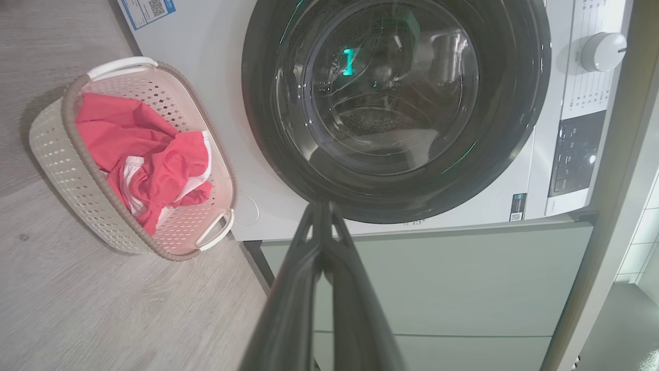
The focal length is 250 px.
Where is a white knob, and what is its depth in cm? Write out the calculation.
Pixel: (603, 51)
Endpoints: (602, 32), (602, 71)
Span in pixels = 71 − 32 = 39 px
Real span ≈ 5.8 cm
Distance = focal length × real span ÷ span in pixels = 250 × 5.8 ÷ 39 = 37.2 cm
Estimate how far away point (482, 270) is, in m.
0.628
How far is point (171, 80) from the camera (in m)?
0.436
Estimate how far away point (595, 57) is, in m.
0.357
